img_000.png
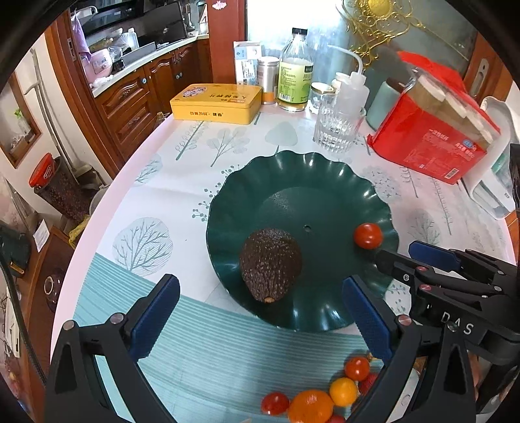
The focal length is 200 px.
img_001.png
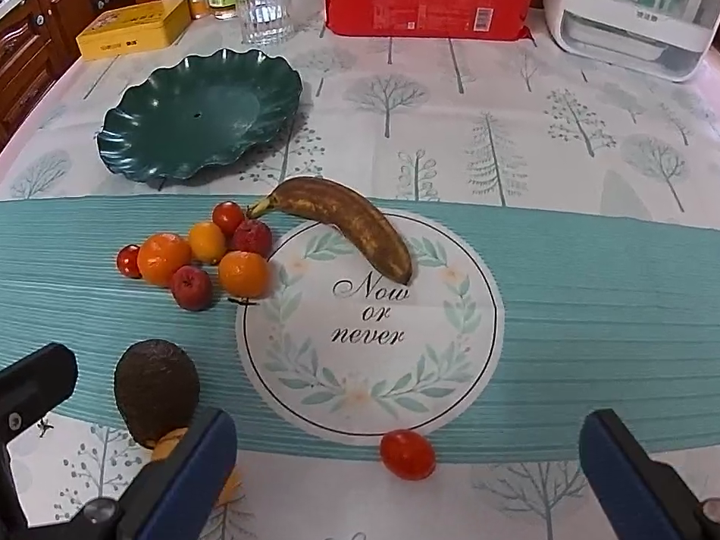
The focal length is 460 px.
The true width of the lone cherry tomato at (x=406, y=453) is 0.035 meters.
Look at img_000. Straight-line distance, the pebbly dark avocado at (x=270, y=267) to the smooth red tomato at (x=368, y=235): 0.134 meters.
